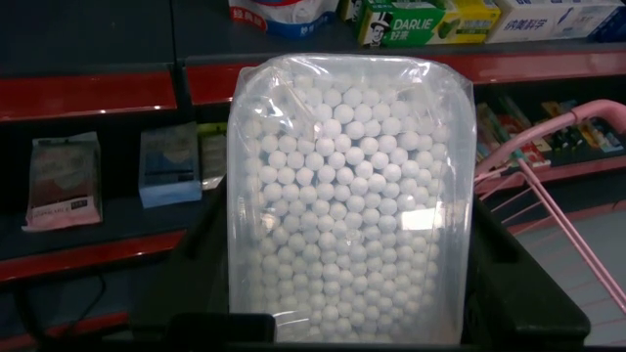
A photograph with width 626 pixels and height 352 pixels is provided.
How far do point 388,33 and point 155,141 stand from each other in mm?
552

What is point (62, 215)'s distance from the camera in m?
0.61

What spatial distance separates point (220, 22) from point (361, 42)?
170 millimetres

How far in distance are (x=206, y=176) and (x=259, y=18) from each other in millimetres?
404

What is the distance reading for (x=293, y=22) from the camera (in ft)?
1.20

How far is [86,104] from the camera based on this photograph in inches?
12.49

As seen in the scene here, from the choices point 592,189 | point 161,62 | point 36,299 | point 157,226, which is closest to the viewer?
point 161,62

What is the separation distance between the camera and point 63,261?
2.035 feet

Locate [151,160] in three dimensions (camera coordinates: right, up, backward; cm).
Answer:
(-34.5, 3.1, -68.3)

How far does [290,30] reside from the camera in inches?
14.61

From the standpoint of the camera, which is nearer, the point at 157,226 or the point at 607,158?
the point at 157,226

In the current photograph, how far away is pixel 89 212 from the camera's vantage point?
61.9 centimetres

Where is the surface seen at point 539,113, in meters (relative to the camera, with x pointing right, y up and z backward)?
(0.734, 0.199, -1.034)

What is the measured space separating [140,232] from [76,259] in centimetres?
12.6

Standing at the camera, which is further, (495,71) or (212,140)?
(212,140)

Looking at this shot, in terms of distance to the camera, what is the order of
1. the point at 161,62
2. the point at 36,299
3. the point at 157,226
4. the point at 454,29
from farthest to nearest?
1. the point at 36,299
2. the point at 157,226
3. the point at 454,29
4. the point at 161,62

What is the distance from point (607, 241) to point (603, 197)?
23.7 cm

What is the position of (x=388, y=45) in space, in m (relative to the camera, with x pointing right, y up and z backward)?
(0.097, 0.165, -0.407)

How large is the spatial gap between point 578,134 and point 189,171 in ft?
3.80

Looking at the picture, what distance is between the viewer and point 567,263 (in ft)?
4.76

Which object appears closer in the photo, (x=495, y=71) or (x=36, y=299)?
(x=495, y=71)

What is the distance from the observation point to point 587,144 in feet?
3.29

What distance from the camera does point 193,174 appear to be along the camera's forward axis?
26.87 inches
